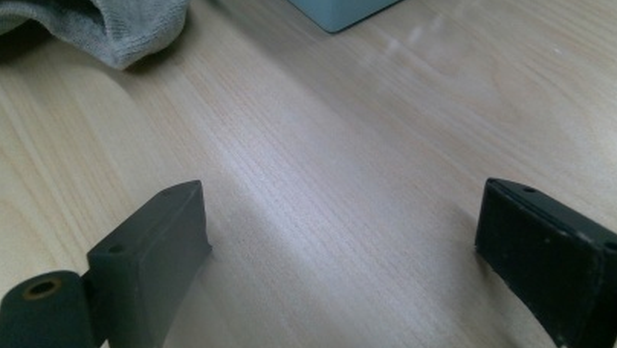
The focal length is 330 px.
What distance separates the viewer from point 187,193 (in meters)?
0.077

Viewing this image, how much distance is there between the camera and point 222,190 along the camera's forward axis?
0.368 feet

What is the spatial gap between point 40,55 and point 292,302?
0.155m

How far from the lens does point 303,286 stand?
0.096 meters

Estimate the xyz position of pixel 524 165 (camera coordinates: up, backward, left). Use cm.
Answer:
(0.3, -11.3, -7.4)

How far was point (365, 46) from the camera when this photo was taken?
0.468 ft

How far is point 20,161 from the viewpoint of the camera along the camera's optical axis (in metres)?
0.121

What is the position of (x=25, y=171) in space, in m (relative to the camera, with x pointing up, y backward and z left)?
(0.001, -0.119, 0.101)

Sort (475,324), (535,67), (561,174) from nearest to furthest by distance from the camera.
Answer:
(475,324), (561,174), (535,67)

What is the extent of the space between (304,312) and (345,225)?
0.094ft

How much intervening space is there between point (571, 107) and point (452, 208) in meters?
0.066

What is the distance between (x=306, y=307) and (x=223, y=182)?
4.9 centimetres

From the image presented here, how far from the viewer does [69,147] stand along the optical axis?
0.404ft

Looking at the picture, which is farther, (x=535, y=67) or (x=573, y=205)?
(x=535, y=67)

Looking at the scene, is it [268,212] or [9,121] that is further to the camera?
[9,121]

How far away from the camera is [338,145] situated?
119mm

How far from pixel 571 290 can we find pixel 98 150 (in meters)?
0.143

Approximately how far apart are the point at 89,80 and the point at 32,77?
0.025 metres

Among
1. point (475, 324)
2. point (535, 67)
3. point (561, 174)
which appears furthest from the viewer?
point (535, 67)

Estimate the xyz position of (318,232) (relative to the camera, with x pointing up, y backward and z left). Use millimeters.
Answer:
(-18, -104, -3)

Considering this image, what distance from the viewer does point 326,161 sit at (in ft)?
0.381

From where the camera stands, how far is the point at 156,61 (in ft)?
0.469

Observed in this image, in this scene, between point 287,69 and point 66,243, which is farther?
point 287,69
